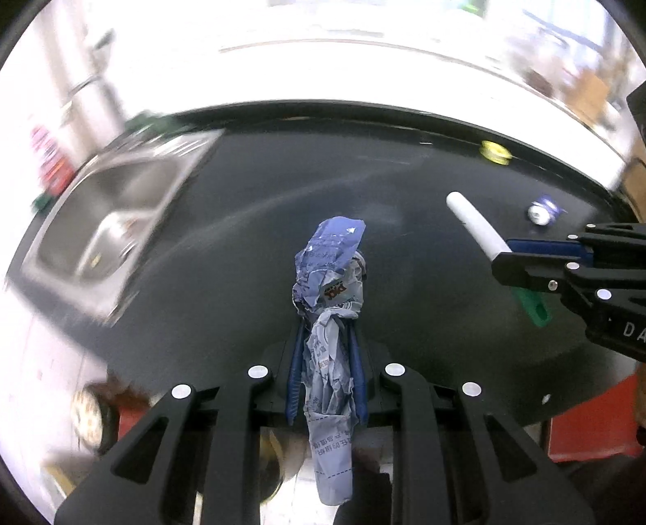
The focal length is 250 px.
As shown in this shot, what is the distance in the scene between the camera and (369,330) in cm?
22.5

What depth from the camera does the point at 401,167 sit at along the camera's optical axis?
353 mm

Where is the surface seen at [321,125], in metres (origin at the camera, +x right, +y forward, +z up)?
(-0.002, 0.423, 0.259)

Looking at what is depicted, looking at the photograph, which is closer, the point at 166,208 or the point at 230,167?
the point at 166,208

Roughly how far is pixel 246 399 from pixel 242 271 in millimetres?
207

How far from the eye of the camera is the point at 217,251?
0.896ft

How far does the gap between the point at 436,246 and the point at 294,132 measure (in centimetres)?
31.5

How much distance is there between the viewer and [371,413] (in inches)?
2.58

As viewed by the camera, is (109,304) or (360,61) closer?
(109,304)

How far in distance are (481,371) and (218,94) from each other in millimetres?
636

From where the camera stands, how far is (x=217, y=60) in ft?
1.112

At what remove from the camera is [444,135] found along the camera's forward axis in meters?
0.416

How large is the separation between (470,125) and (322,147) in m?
0.311

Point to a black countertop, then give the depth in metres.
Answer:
(224, 291), 0.246 metres

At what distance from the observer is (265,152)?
377mm

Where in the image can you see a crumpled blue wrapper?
(330, 282)

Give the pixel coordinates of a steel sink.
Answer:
(118, 217)

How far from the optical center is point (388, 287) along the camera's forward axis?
249 mm

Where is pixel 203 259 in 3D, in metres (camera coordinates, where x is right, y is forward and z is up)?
(-0.139, 0.267, 0.004)

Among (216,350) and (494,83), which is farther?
(494,83)
